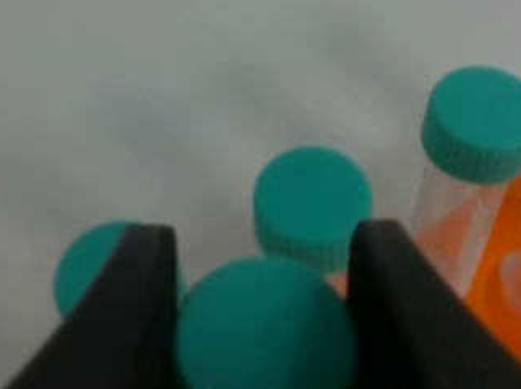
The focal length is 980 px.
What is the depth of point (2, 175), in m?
0.306
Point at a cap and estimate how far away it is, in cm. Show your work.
Pixel: (266, 333)
Edge pixels: (176, 347), (354, 347)
Apparent span = 354 − 176 = 178 px
Real span ≈ 2.0 cm
Depth = focal length × real span ÷ apparent span = 980 × 2.0 ÷ 178 = 11.0 cm
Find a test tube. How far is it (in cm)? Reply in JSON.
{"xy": [482, 117], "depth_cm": 17.7}
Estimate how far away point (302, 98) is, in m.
0.326
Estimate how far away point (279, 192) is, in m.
0.167
